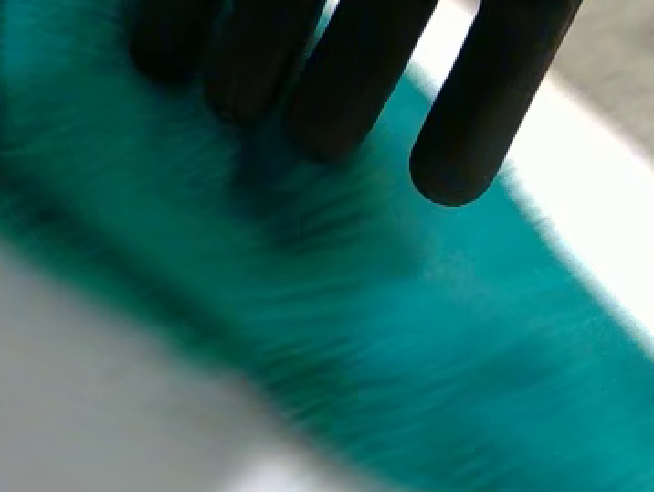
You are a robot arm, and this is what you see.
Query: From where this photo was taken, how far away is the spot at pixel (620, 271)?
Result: 32.4 centimetres.
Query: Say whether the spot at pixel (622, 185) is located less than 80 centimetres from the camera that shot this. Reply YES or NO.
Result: YES.
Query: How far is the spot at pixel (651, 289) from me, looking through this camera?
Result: 33.3 centimetres.
